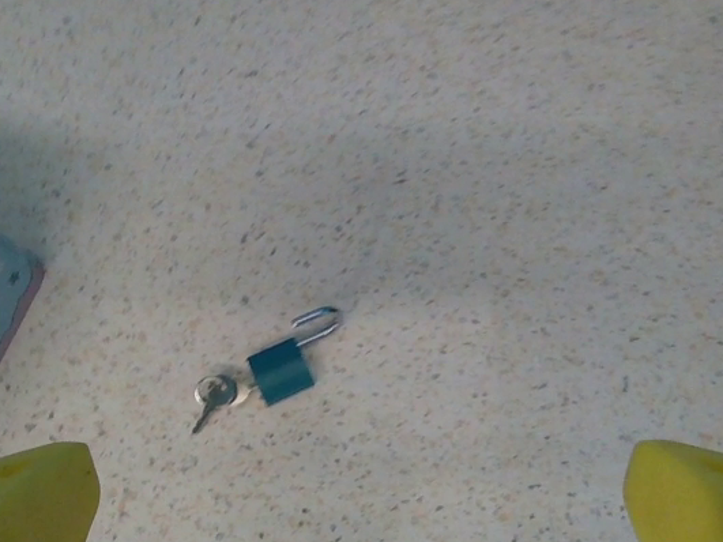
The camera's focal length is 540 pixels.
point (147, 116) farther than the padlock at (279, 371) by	4.0 centimetres
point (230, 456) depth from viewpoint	23.9 centimetres
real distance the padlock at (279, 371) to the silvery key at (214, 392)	3.2 centimetres
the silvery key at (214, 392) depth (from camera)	24.4 centimetres
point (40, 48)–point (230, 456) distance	24.3 centimetres
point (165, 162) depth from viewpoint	27.5 centimetres
